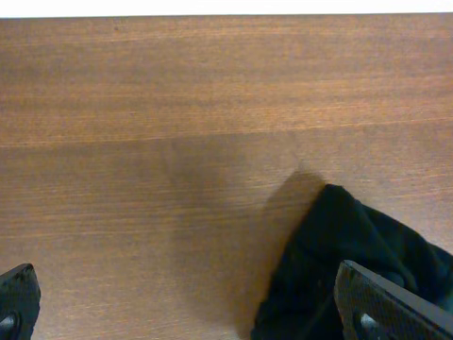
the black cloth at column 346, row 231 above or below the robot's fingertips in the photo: above
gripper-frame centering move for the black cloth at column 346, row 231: right by 0.17 metres, down by 0.13 metres
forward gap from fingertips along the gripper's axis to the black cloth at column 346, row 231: 0.20 metres
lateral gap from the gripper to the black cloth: right by 0.17 metres
